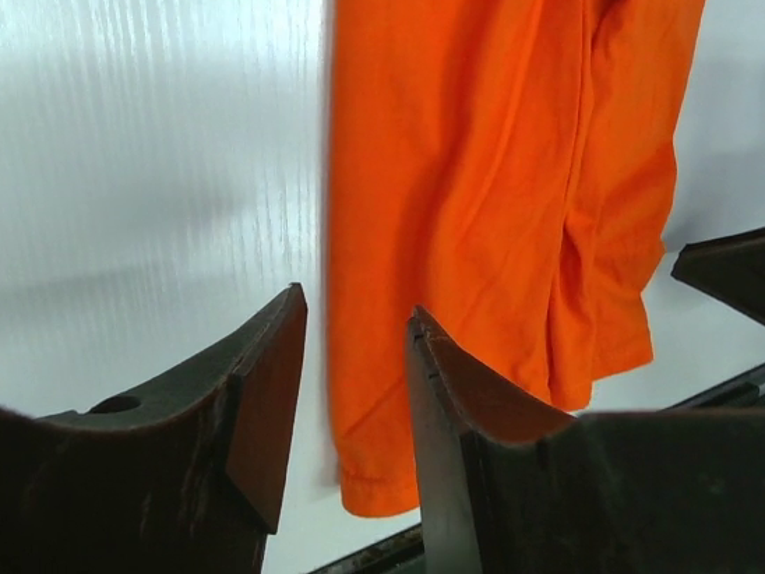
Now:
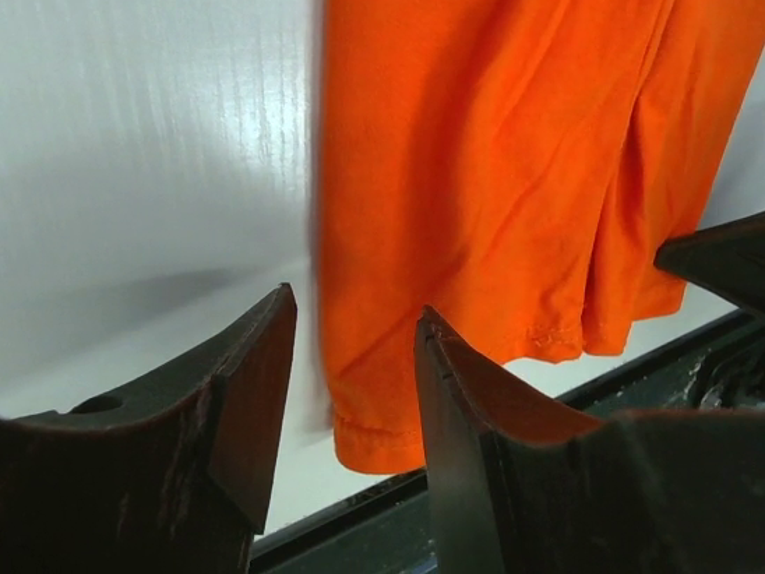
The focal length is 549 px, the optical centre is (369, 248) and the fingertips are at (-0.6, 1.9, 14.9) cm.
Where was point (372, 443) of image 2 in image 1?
[372, 490]
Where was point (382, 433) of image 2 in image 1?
[380, 481]
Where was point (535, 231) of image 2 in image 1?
[496, 317]
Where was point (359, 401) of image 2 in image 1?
[361, 455]
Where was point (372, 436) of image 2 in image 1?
[372, 484]
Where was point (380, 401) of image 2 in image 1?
[378, 454]
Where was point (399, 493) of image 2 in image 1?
[399, 556]
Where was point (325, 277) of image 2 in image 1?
[332, 359]
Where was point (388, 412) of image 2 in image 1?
[385, 464]
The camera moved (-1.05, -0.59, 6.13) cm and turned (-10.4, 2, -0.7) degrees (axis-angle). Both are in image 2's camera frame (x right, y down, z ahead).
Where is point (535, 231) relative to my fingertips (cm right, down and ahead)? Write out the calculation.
Same point in image 1: (496, 317)
Lens distortion: small
With the camera's turn undone = (496, 317) rotated by (10.4, -2, 0.7) degrees = (475, 218)
Shift in x = 475 - 535 = -60 px
Pixels from centre = 475 - 369 = 106 px
Depth = (focal length * move right - pixels from centre * move ahead) / shift = (549 * (-1.05) - 106 * 6.13) / (-60) = (-576.45 - 649.78) / (-60) = -1226.23 / (-60) = 20.4 cm
Right of the camera = (x - centre x) * depth / focal length = (535 - 369) * 20.4 / 549 = 6.2 cm
Down from the camera = (y - centre y) * depth / focal length = (231 - 248) * 20.4 / 549 = -0.6 cm
From the fingertips = (right, down, depth) - fingertips = (6.2, -0.6, 20.4) - (-0.6, 1.9, 14.9) = (6.8, -2.5, 5.5) cm
Would closing now pinch that exact spot? no
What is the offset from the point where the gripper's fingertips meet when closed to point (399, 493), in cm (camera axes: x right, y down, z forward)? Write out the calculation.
Same point in image 1: (399, 556)
Lens distortion: small
With the camera's turn undone = (399, 556) rotated by (10.4, -2, 0.7) degrees = (375, 436)
Shift in y = 436 - 493 = -57 px
Pixels from centre = 436 - 248 = 188 px
Depth = (focal length * move down - pixels from centre * move ahead) / shift = (549 * (-0.59) - 188 * 6.13) / (-57) = (-323.91 - 1152.44) / (-57) = -1476.35 / (-57) = 25.9 cm
Right of the camera = (x - centre x) * depth / focal length = (399 - 369) * 25.9 / 549 = 1.4 cm
Down from the camera = (y - centre y) * depth / focal length = (493 - 248) * 25.9 / 549 = 11.6 cm
From the fingertips = (right, down, depth) - fingertips = (1.4, 11.6, 25.9) - (-0.6, 1.9, 14.9) = (2.0, 9.7, 11.0) cm
Would closing now pinch that exact spot? no
